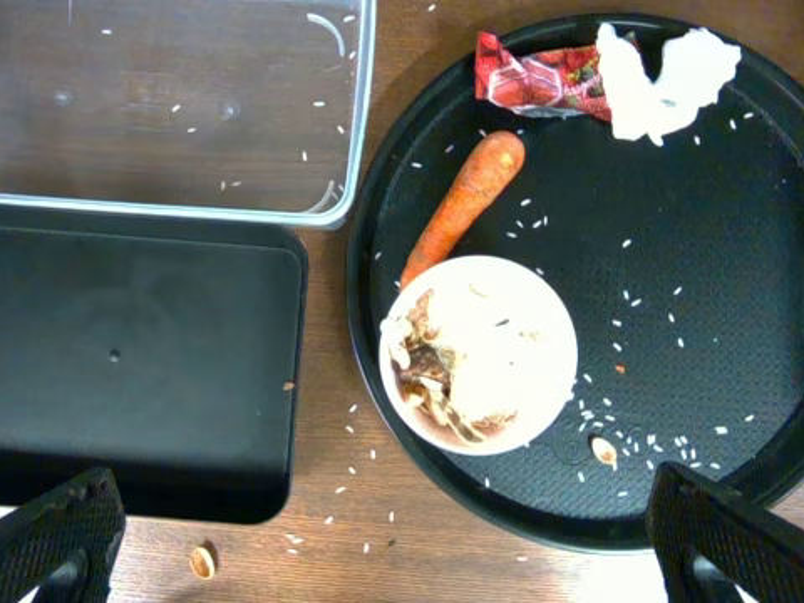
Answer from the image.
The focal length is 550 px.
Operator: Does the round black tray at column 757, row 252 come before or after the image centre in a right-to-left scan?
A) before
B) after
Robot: A
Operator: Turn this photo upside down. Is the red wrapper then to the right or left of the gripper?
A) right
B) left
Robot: B
